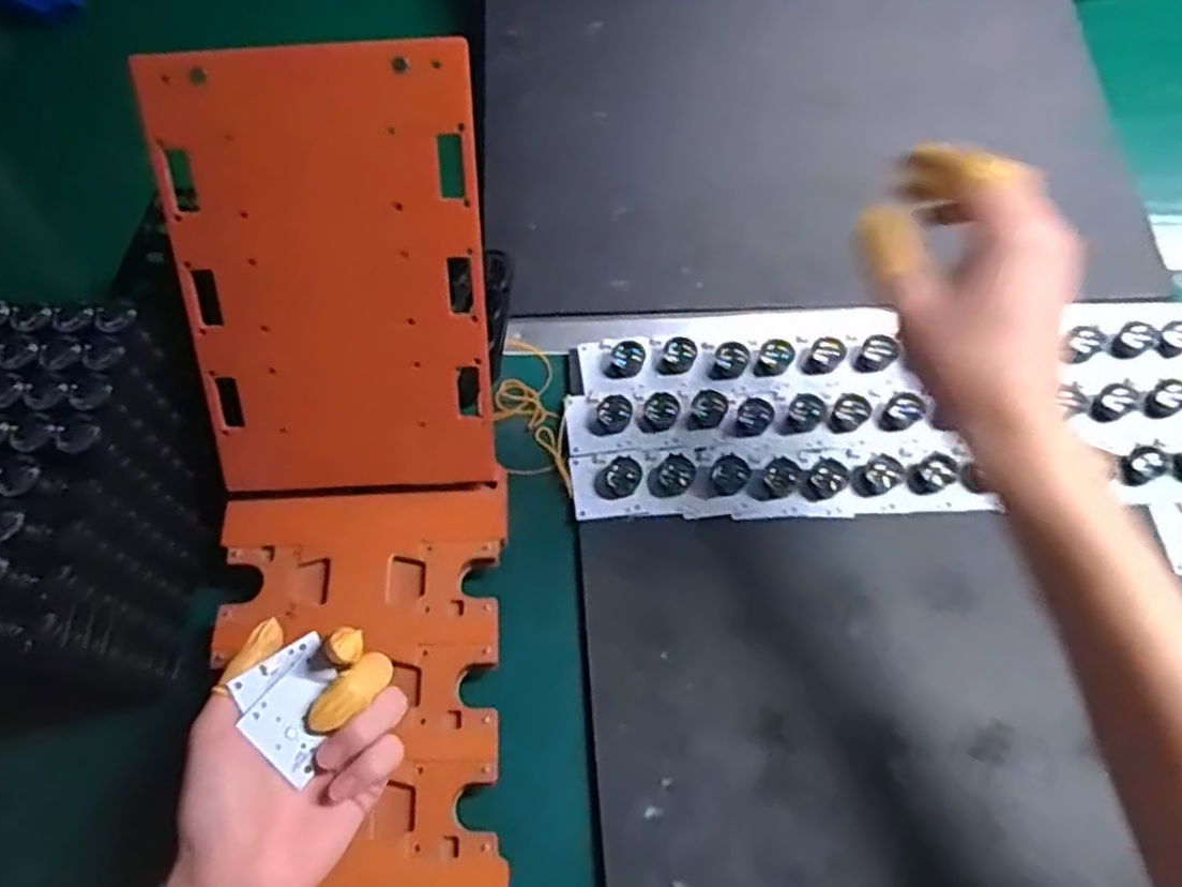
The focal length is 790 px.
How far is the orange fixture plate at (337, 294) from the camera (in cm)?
42.4
